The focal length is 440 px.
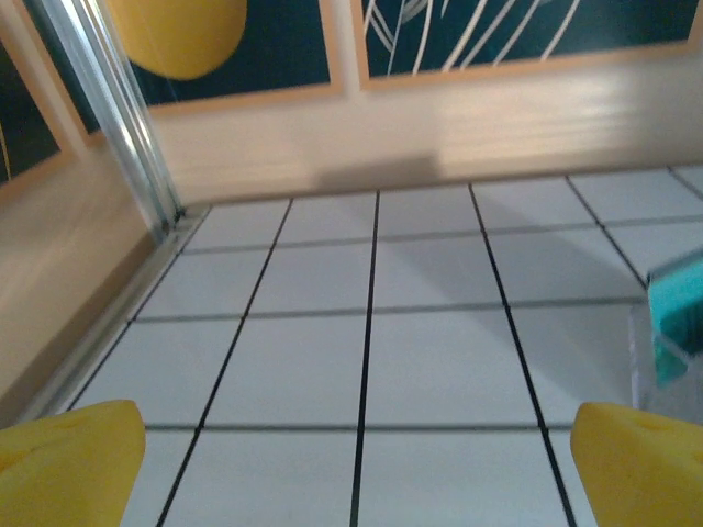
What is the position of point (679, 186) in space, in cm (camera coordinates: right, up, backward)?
(31.7, 7.7, -41.3)

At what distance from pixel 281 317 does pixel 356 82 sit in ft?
0.896

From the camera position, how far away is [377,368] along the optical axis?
28.3cm

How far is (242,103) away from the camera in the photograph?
48.5 cm

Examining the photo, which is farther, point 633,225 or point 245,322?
point 633,225

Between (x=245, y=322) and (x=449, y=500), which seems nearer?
(x=449, y=500)

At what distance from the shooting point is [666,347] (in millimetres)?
198

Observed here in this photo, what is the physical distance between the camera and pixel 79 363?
326 mm

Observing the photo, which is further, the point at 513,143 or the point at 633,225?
the point at 513,143

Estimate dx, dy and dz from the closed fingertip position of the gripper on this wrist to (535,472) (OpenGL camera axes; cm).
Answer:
(9.1, -6.9, -12.1)

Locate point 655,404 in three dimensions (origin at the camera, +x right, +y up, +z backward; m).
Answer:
(0.153, -0.069, -0.215)

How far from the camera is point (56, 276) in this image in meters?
0.399

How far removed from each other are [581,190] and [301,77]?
31.2cm

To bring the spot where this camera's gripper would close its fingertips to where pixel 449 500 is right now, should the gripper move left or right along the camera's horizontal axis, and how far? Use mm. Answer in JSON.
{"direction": "right", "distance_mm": 47}

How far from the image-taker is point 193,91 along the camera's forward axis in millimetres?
482

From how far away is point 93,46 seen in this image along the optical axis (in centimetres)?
43.8

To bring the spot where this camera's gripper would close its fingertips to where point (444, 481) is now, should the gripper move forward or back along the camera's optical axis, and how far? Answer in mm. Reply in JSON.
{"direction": "forward", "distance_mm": 123}

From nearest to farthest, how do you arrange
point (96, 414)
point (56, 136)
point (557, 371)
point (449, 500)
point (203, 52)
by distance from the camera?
point (96, 414) → point (449, 500) → point (557, 371) → point (56, 136) → point (203, 52)

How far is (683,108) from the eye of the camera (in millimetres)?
444

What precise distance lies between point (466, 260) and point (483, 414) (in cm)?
15.0

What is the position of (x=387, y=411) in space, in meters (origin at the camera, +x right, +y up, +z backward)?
(0.022, -0.085, -0.255)

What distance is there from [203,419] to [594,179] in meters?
0.428

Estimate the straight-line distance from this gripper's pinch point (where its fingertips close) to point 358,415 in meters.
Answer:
0.171

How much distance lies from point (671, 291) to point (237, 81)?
17.30 inches

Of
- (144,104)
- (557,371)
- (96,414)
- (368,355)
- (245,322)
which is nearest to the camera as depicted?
(96,414)

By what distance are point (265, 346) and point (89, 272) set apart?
0.248m

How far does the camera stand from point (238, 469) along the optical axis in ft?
0.779
